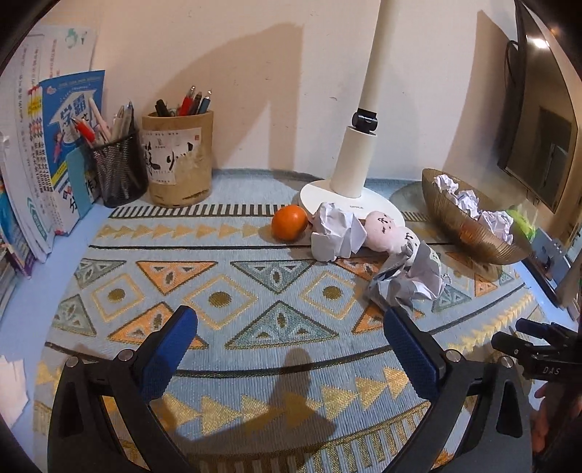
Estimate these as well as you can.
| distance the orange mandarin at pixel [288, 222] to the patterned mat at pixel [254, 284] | 0.071m |
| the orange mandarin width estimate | 0.034m |
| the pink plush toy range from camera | 0.211m |
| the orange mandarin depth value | 0.222m |
